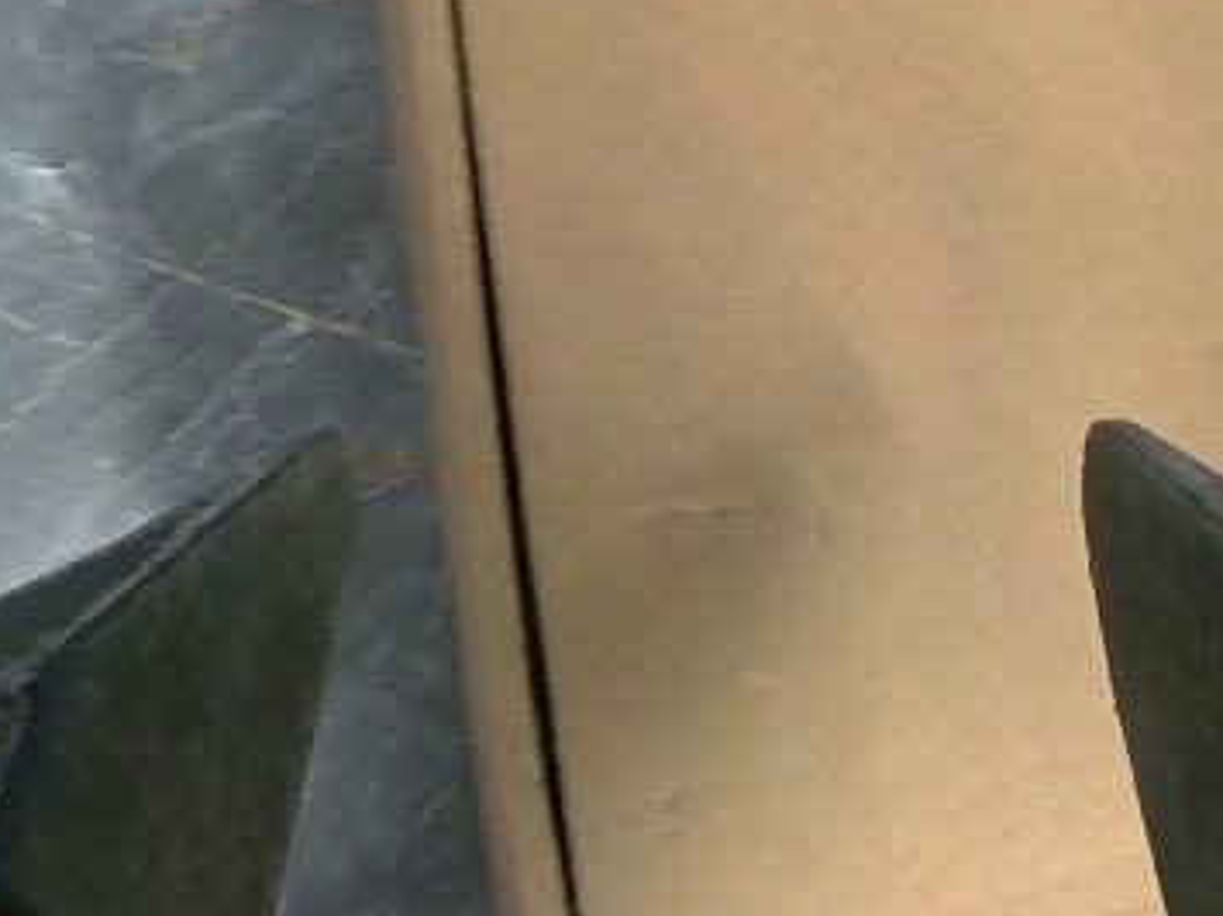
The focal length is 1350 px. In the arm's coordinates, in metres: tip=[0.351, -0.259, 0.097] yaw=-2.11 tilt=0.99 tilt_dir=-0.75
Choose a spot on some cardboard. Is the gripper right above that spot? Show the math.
Cardboard: at (942, 60)
Where the gripper would land: (656, 449)
Gap right in the picture: about 0.041 m
Gap up in the picture: about 0.052 m
Picture right, in the arm's axes = (cos(yaw), sin(yaw)) = (cos(-2.11), sin(-2.11)) = (-0.513, -0.858)
Picture up, in the arm's axes = (-sin(yaw), cos(yaw)) = (0.858, -0.513)
Move = gap right * picture right + gap up * picture up = 0.041 * (-0.513, -0.858) + 0.052 * (0.858, -0.513) = (0.024, -0.062) m
Goal = tip + move = (0.351, -0.259) + (0.024, -0.062) = (0.375, -0.321) m
Distance to move = sqrt(0.024^2 + (-0.062)^2) = 0.066 m
Lined up (within 0.02 m)? 0.066 >= 0.02, so no
